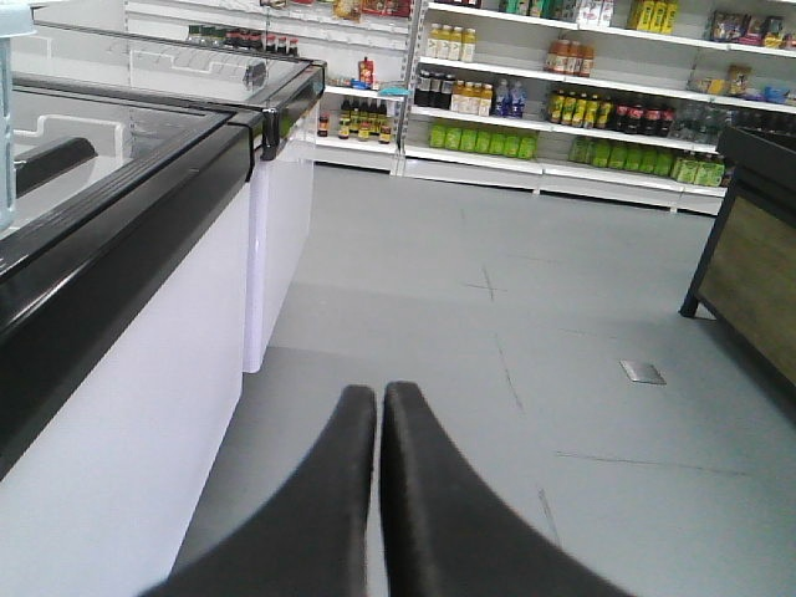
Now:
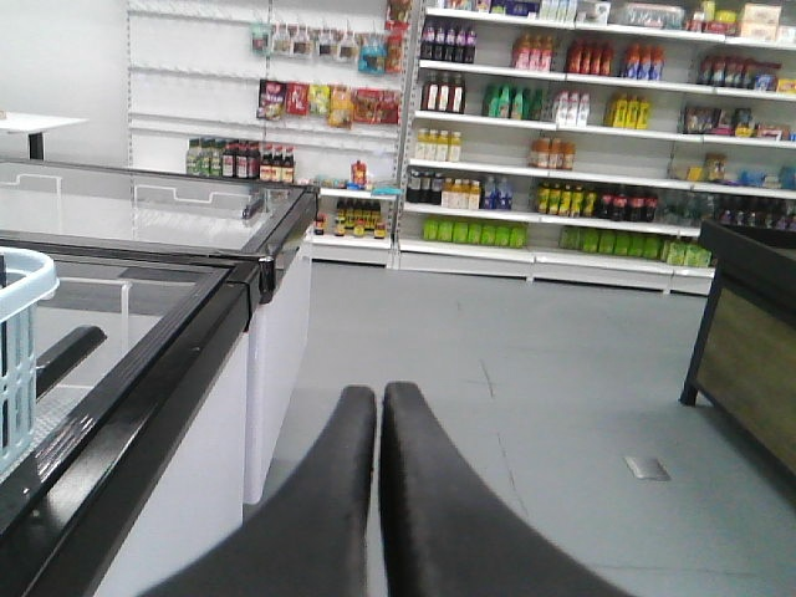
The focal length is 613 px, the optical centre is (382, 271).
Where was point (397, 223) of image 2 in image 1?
[403, 128]
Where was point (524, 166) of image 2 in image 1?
[539, 69]
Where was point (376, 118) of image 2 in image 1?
[386, 10]
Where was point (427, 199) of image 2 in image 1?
[436, 103]
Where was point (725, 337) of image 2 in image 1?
[735, 247]
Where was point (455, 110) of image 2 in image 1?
[471, 3]
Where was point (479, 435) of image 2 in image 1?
[477, 333]
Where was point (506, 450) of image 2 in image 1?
[504, 348]
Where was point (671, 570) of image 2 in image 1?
[660, 462]
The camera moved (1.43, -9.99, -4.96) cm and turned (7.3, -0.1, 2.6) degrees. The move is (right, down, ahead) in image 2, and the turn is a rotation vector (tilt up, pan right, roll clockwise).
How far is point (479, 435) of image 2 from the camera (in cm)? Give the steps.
In image 1: (477, 333)
Lens distortion: small
With the camera's turn undone = (477, 333) rotated by (-7.3, 0.1, -2.6) degrees = (485, 409)
Disparity in y = 409 - 435 = -26 px
Pixels from centre = 409 - 271 = 138 px
Depth = (focal length * move down - pixels from centre * move ahead) / disparity = (613 * (-9.99) - 138 * (-4.96)) / (-26) = (-6123.87 - (-684.48)) / (-26) = -5439.39 / (-26) = 209.2 cm
